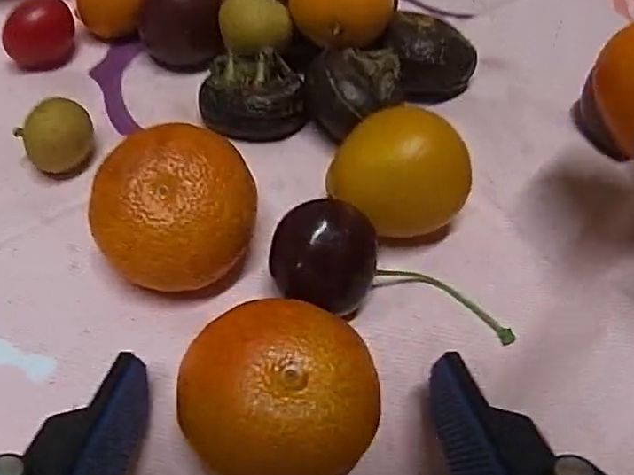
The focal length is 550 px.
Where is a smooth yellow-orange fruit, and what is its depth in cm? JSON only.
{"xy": [399, 170], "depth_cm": 13.9}
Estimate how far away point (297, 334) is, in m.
0.105
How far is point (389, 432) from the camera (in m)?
0.124
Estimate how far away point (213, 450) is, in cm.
9.7
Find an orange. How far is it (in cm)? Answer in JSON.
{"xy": [279, 399], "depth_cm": 9.7}
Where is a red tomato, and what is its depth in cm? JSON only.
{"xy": [38, 31], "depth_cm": 19.0}
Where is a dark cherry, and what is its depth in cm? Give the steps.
Pixel: (324, 254)
Endpoints: (273, 234), (378, 272)
Size in the image = sqrt((378 - 273)^2 + (272 - 234)^2) = 112 px
Physical size ≈ 2.8 cm
Depth = focal length * physical size / size in the image = 550 * 2.8 / 112 = 13.8 cm
